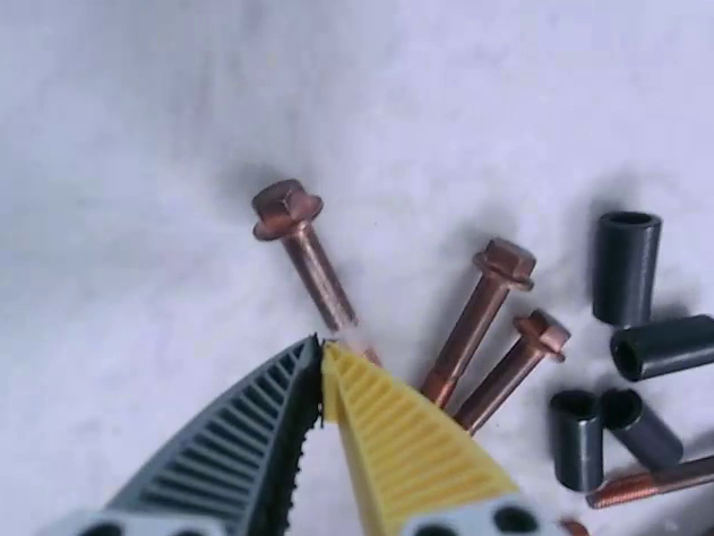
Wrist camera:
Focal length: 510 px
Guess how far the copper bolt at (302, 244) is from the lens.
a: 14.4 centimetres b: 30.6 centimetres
a
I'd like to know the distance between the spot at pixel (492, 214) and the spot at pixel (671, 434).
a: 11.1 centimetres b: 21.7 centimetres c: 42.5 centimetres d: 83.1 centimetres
a
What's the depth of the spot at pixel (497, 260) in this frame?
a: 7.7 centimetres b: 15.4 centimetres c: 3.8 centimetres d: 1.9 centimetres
b
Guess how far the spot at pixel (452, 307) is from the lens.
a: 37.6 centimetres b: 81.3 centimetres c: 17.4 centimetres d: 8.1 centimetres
c
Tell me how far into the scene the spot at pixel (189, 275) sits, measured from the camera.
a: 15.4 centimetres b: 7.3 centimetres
a
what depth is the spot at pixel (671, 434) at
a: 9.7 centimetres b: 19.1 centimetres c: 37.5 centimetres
b
